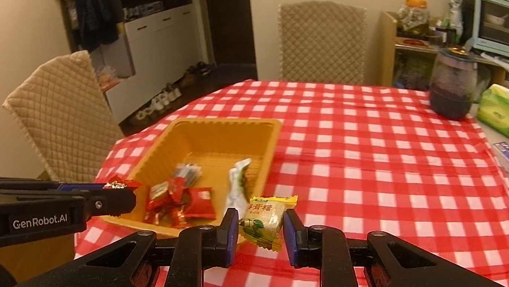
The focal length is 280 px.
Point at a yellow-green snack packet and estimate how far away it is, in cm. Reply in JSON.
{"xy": [260, 226], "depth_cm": 14.0}
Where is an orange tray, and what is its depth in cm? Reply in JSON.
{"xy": [213, 144], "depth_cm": 53.8}
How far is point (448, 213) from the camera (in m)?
0.353
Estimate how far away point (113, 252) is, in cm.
7.5
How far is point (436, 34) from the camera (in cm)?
100.5
